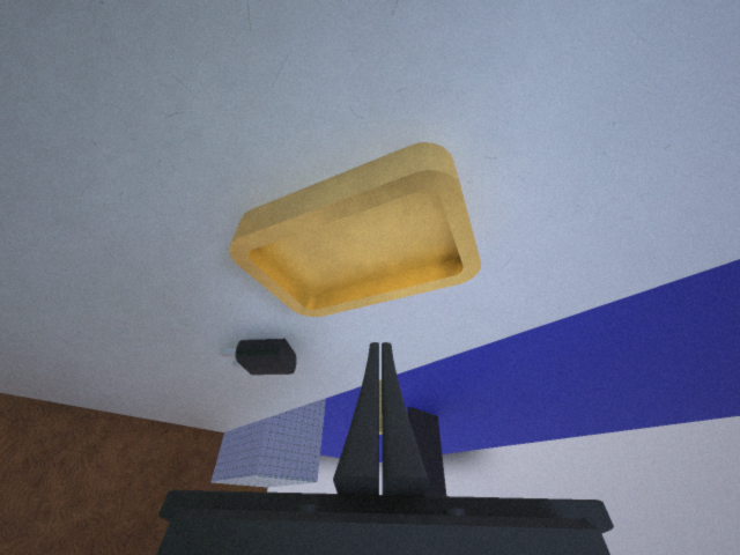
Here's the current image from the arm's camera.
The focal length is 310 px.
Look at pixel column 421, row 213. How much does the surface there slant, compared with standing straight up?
Approximately 90 degrees.
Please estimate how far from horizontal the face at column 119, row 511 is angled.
Approximately 90 degrees.
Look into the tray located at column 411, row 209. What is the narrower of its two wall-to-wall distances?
Approximately 2.1 inches.
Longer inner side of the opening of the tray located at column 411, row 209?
Approximately 3.5 inches.
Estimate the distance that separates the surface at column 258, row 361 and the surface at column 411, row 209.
Approximately 6.7 inches.
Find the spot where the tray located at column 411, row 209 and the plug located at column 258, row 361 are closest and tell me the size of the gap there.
Approximately 2.6 inches.
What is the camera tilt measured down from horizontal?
Approximately 38 degrees.
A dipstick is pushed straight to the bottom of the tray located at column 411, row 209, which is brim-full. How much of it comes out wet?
Approximately 0.4 inches.
